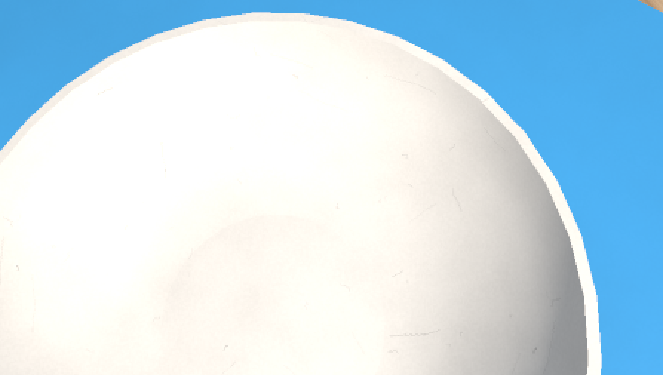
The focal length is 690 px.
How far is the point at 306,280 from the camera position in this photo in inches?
8.81

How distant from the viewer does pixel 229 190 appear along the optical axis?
0.235 metres

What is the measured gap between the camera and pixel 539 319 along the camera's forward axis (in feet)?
0.626

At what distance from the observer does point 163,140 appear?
0.229m

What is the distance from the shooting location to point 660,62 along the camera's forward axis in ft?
0.786

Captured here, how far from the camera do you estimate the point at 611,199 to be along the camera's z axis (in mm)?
227

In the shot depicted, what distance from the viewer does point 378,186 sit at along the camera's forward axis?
226 mm

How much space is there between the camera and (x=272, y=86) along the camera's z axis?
0.225 m
